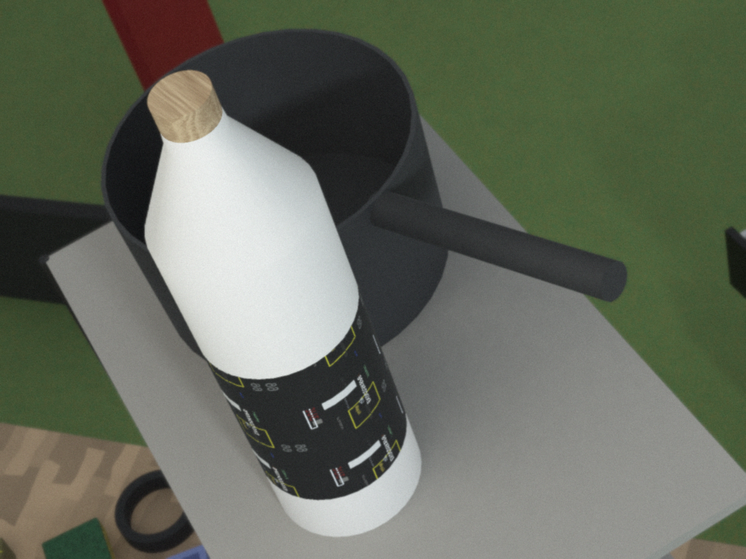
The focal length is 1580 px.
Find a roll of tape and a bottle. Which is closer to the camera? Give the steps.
Roll of tape: pixel (129, 506), depth ~ 186.4 cm
Bottle: pixel (277, 314), depth ~ 75.6 cm
Depths: 75.6 < 186.4
Closer to the camera: bottle
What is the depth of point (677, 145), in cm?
310.6
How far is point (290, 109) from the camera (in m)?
1.076
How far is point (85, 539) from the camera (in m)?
1.828
